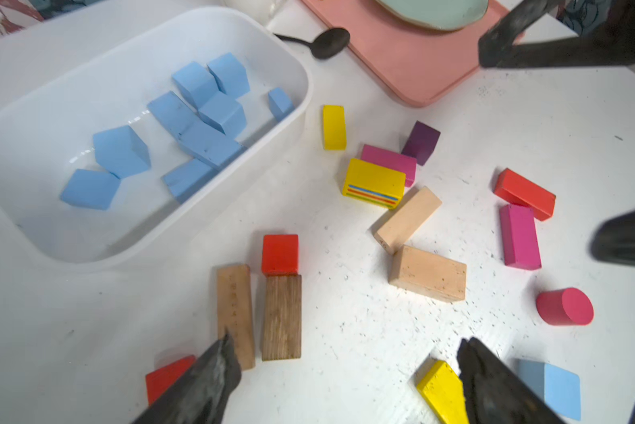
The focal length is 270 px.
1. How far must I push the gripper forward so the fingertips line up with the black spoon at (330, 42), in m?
0.328 m.
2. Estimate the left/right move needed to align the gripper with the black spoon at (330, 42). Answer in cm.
Left by 1.8 cm.
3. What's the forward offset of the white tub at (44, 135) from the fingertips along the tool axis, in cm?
16.6 cm.
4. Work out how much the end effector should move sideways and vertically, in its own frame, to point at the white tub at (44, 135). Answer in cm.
Left by 25.8 cm / up by 2.6 cm.
